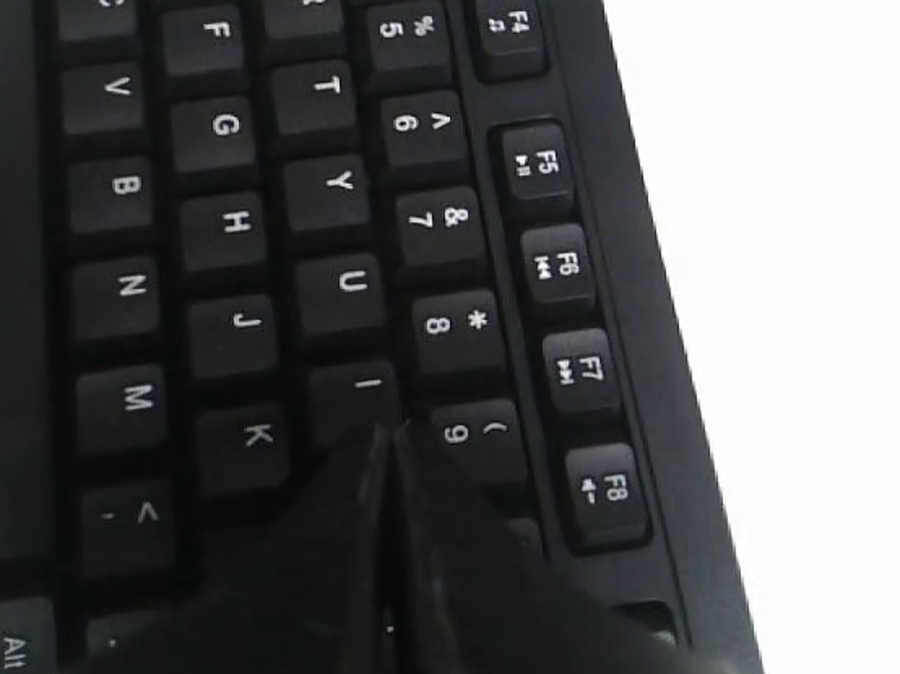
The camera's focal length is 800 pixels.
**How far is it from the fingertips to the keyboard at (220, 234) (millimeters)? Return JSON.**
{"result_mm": 57}

